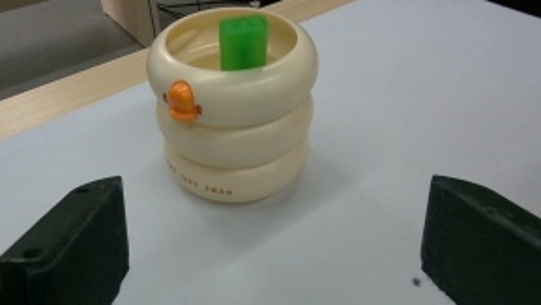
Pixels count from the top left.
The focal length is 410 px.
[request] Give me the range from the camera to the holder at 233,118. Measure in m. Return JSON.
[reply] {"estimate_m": 0.222}
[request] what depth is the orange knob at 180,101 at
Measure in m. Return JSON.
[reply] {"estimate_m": 0.214}
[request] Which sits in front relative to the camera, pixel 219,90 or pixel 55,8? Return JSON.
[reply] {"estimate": "pixel 219,90"}
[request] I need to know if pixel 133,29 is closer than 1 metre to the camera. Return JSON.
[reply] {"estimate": false}
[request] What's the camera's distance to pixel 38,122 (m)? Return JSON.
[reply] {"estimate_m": 0.375}
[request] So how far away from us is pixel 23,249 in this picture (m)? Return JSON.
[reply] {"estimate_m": 0.064}
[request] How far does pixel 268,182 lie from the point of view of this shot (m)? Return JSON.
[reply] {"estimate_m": 0.267}
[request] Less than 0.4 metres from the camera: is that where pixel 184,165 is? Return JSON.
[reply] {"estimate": true}
